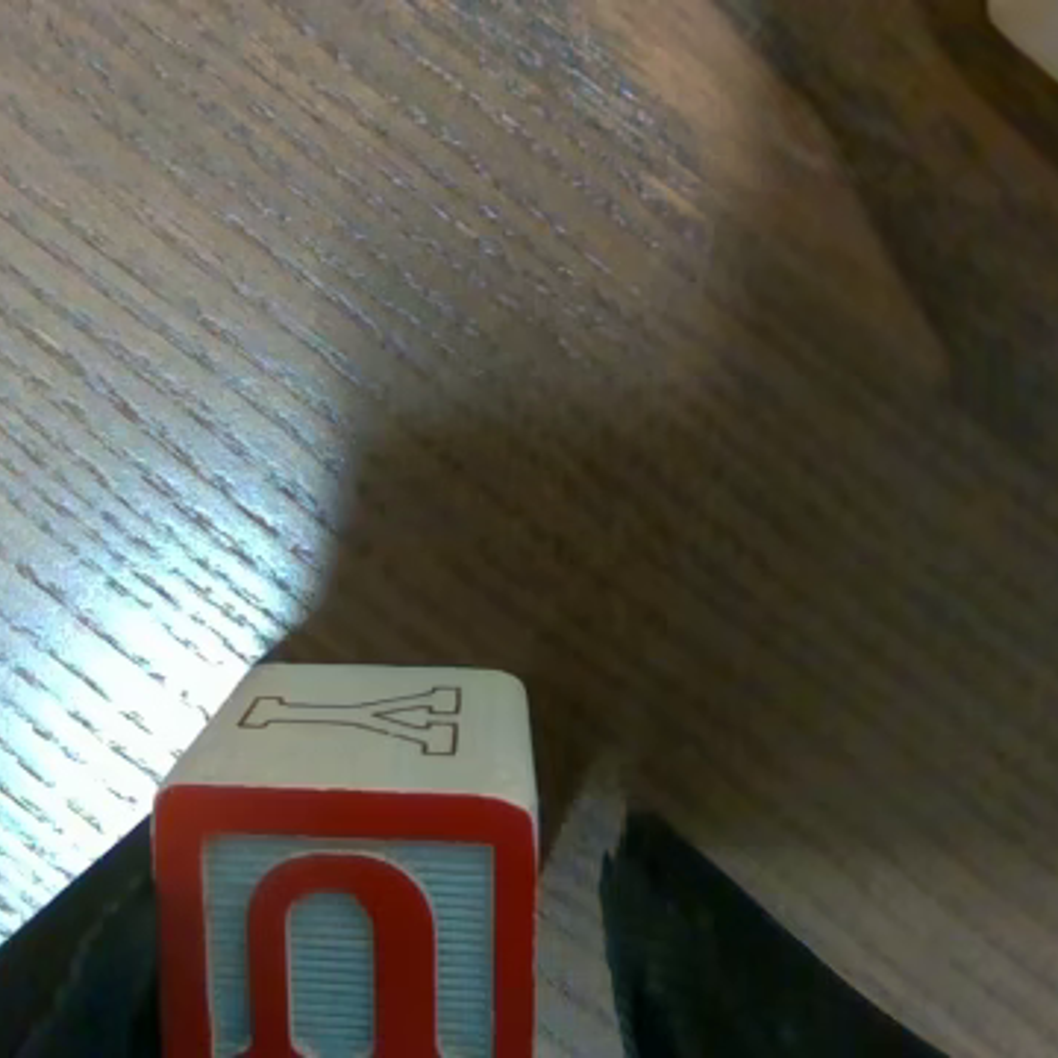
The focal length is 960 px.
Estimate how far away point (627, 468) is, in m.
0.096
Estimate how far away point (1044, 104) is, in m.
0.087
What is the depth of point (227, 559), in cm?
10.2
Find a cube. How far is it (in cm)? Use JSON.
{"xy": [342, 827], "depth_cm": 7.1}
